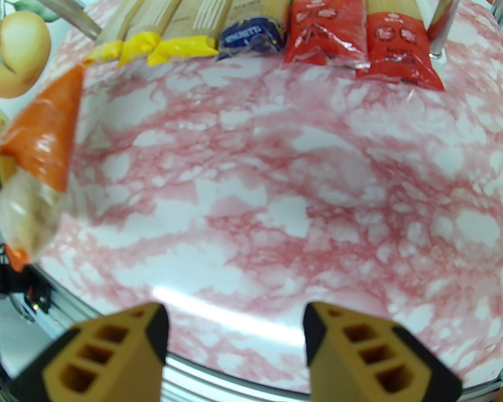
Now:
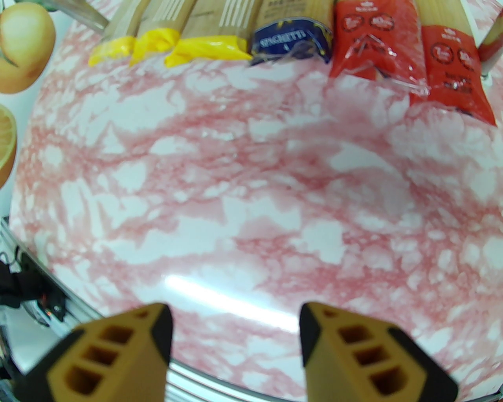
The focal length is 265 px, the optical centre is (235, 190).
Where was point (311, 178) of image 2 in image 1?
[275, 158]
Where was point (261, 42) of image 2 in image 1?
[226, 39]
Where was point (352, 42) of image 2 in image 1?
[300, 32]
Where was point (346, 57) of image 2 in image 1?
[296, 45]
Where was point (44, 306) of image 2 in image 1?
[31, 299]
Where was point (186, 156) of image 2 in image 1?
[164, 146]
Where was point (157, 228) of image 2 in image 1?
[137, 212]
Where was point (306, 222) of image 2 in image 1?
[271, 198]
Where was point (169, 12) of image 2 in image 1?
[152, 19]
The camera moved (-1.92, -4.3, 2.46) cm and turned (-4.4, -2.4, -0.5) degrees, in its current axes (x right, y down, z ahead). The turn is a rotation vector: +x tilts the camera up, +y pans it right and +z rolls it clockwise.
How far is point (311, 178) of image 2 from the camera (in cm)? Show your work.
In image 1: (275, 158)
Lens distortion: small
With the camera's turn undone = (275, 158) rotated by (4.4, 2.4, 0.5) degrees = (287, 137)
Disparity in y = 137 - 178 = -41 px
Pixels from centre = 137 - 190 = -53 px
Depth = (focal length × move down - pixels from centre × move ahead) / disparity = (265 × (-4.3) - (-53) × 2.46) / (-41) = (-1139.5 - (-130.38)) / (-41) = -1009.12 / (-41) = 24.6 cm
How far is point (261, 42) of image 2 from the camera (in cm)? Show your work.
In image 1: (226, 39)
Lens distortion: too large to triangulate
Depth by eye ≈ 18.4 cm
